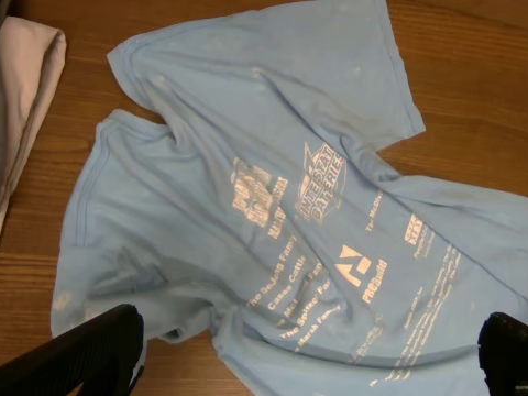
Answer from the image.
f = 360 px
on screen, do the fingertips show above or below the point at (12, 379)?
above
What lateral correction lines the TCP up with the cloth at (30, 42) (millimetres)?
left: 270 mm
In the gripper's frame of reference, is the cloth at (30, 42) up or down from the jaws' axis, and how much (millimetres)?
up: 58 mm
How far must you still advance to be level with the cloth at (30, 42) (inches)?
11.7 in
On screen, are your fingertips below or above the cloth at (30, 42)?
below
